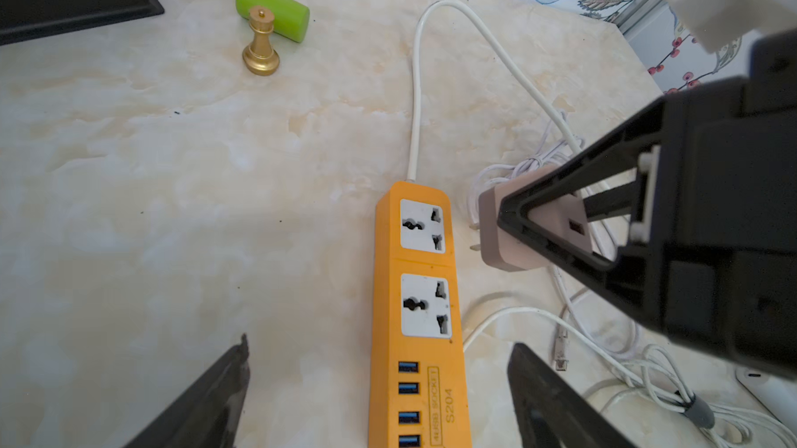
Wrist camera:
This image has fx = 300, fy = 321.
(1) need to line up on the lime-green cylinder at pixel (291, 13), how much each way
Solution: 7.7 centimetres left, 10.2 centimetres up
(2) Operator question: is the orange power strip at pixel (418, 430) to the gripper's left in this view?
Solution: No
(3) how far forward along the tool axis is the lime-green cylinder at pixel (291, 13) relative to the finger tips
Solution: Approx. 23.4 centimetres
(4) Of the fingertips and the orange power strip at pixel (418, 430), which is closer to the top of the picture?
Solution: The fingertips
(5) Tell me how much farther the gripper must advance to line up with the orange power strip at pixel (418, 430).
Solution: Approx. 2.3 centimetres
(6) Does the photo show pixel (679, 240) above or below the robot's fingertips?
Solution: Above
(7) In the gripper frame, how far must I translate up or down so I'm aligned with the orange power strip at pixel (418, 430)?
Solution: 8.2 centimetres down
